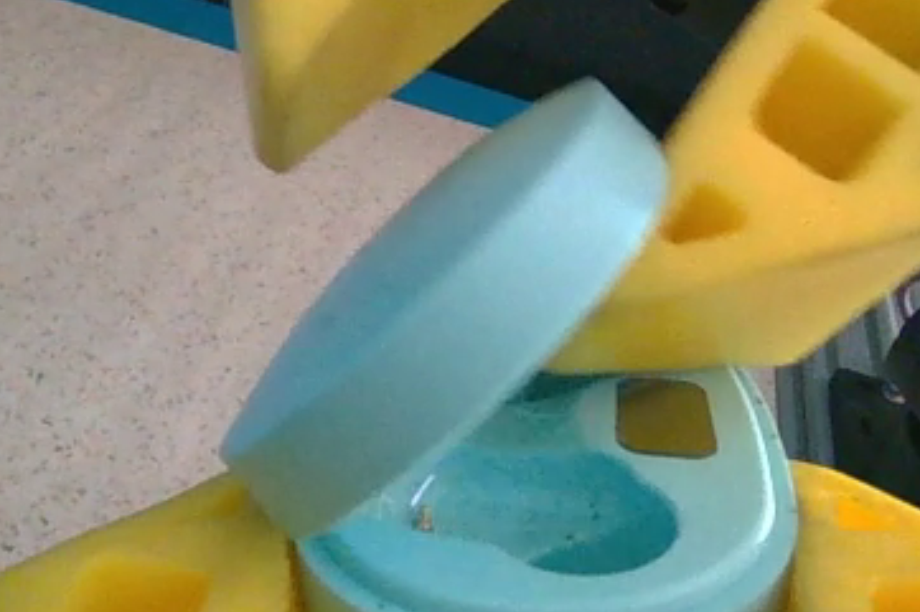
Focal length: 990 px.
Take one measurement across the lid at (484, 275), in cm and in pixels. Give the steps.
Real span: about 3.6 cm
Opposite edges: (255, 494), (639, 128)
Apparent span = sqrt((639 - 255)^2 + (494 - 128)^2) = 530 px
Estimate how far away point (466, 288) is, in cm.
6.0
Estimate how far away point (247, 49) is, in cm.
8.6
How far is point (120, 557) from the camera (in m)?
0.068
